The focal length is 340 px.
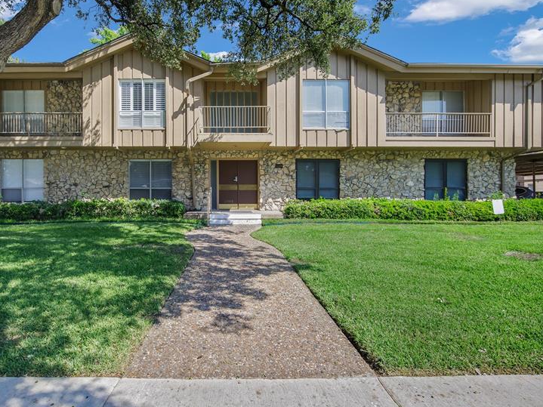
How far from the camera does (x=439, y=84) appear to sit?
15.8m

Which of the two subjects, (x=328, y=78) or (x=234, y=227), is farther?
(x=328, y=78)

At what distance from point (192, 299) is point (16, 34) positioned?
180 inches

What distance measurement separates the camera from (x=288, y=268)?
6.09 m

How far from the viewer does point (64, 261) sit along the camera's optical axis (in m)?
5.64

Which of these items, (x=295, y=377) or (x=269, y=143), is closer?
(x=295, y=377)

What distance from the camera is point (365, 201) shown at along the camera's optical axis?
44.2ft

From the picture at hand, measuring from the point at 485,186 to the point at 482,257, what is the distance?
1057cm

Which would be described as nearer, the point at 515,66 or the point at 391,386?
the point at 391,386

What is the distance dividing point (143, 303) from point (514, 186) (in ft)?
56.3

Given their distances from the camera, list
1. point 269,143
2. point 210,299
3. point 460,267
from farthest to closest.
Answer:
point 269,143 > point 460,267 > point 210,299

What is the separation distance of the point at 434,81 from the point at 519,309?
1376cm

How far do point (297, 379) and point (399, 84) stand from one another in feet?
50.0

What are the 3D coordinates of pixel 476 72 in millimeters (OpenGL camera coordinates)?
(7954, 5159, -14637)

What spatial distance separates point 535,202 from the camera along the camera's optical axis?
14.0 m

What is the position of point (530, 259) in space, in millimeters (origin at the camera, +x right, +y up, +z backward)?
(4553, -992, -6800)

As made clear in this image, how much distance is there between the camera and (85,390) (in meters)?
2.45

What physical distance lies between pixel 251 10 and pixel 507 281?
7987mm

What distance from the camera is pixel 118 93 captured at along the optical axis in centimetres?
1252

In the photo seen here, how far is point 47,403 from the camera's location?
7.47ft

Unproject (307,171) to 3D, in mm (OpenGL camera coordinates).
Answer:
(1447, 1387, -14919)

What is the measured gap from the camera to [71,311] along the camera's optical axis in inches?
146

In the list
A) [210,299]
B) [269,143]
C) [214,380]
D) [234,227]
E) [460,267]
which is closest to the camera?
[214,380]
